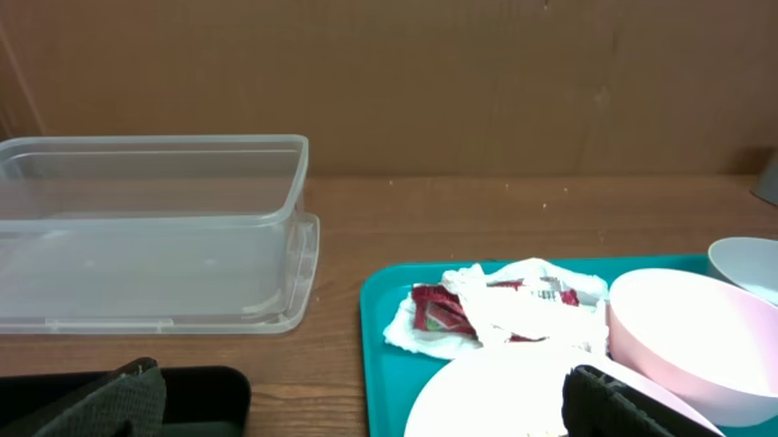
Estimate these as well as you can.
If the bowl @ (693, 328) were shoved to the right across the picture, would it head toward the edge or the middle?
The edge.
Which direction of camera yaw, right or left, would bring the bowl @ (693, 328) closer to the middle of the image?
Right.
